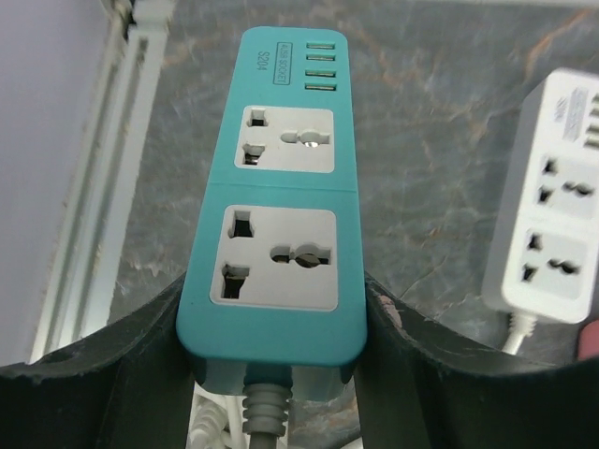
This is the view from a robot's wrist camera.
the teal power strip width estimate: 4.7 cm
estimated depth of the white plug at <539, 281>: 23.2 cm
